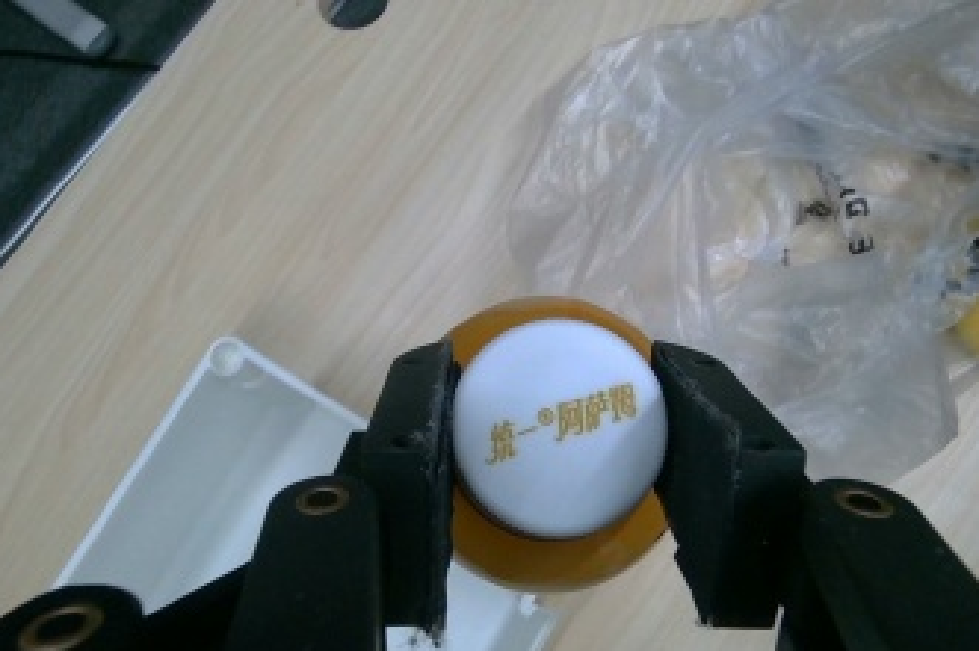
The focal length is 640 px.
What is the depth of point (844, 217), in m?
0.36
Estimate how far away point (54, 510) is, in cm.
38.8
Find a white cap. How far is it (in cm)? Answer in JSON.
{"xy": [560, 409], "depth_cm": 9.1}
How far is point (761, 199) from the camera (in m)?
0.38
